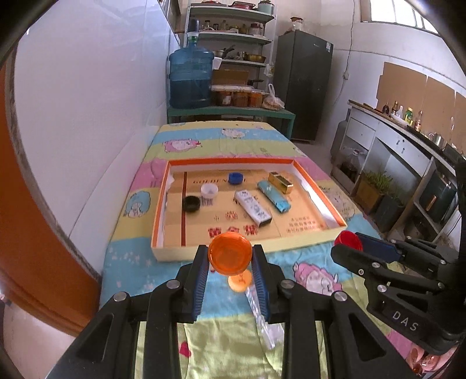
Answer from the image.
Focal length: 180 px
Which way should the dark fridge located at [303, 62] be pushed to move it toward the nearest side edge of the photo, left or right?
right
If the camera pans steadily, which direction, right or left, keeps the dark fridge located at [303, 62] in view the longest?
right
